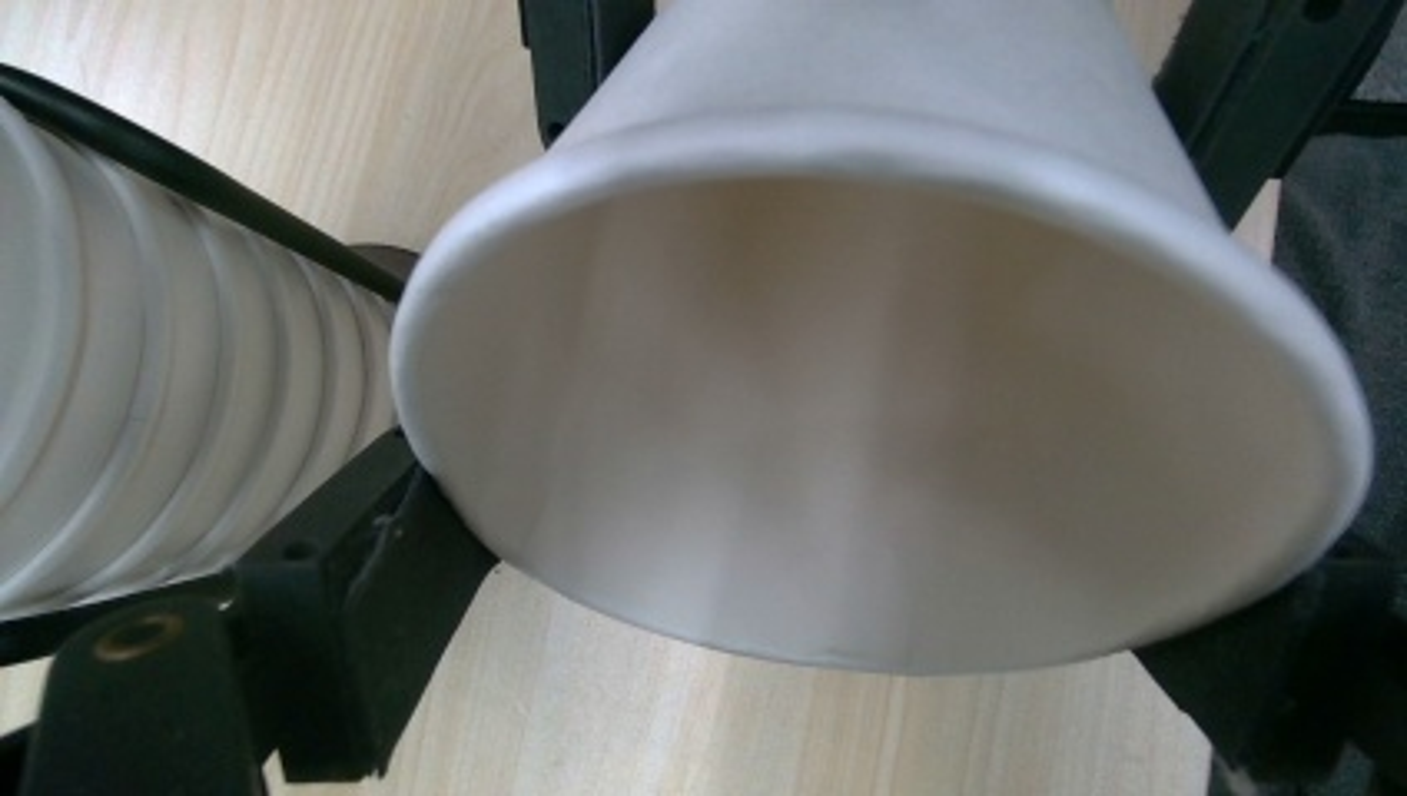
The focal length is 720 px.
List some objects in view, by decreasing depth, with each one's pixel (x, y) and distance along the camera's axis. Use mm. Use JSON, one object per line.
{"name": "dark gray fabric", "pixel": [1342, 227], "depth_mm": 265}
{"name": "white paper cup stack", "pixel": [174, 379], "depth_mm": 115}

